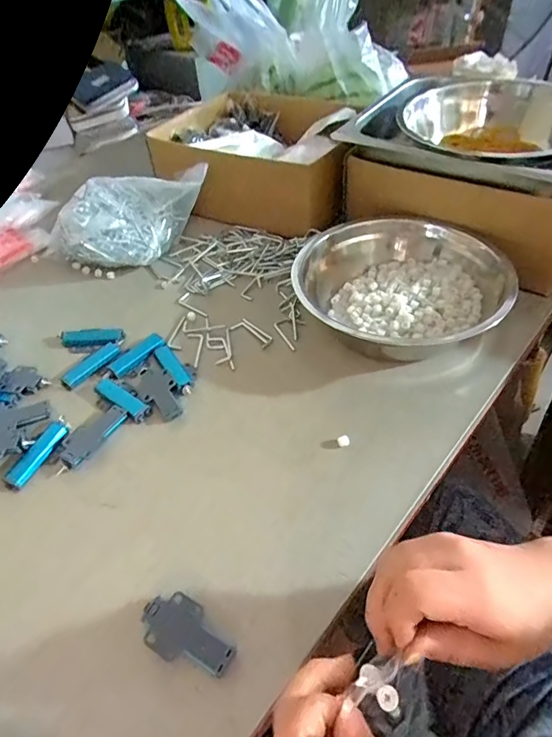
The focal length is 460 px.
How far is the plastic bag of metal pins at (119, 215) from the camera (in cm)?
70.8
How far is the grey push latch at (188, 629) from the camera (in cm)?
35.0
